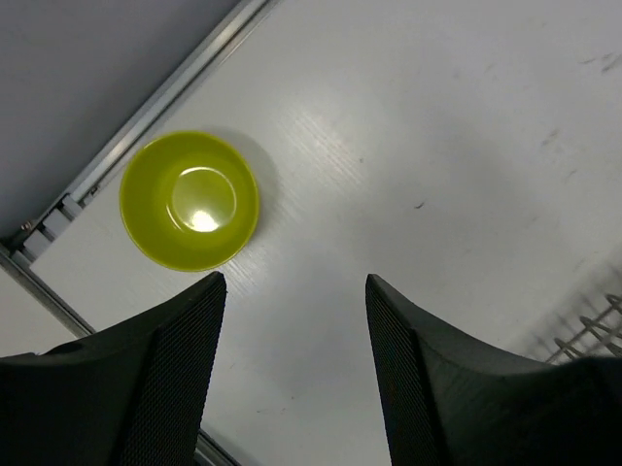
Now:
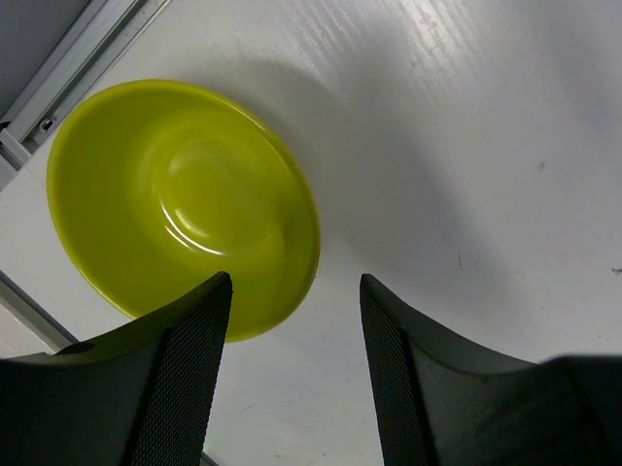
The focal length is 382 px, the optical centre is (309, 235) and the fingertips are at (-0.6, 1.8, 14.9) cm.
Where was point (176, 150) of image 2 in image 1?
[178, 179]
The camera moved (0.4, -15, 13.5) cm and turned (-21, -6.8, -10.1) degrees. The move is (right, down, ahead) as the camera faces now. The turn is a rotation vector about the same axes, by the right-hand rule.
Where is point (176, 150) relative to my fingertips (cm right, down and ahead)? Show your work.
In image 1: (178, 179)
Lens distortion: small
With the camera's turn undone = (178, 179) rotated by (21, 6.8, 10.1) degrees = (239, 4)
Parallax in y = 4 − 150 = -146 px
Pixels from centre = 4 − 235 = -231 px
Depth = (focal length × move down − pixels from centre × move ahead) / parallax = (382 × (-15) − (-231) × 13.5) / (-146) = (-5730 − (-3118.5)) / (-146) = -2611.5 / (-146) = 17.9 cm
Right of the camera = (x − centre x) × depth / focal length = (176 − 309) × 17.9 / 382 = -6.2 cm
Down from the camera = (y − centre y) × depth / focal length = (150 − 235) × 17.9 / 382 = -4.0 cm
Offset = (right, down, depth) − fingertips = (-6.2, -4.0, 17.9) − (-0.6, 1.8, 14.9) = (-5.6, -5.8, 3.0) cm
If I closed now, would that point be between the fingertips? no
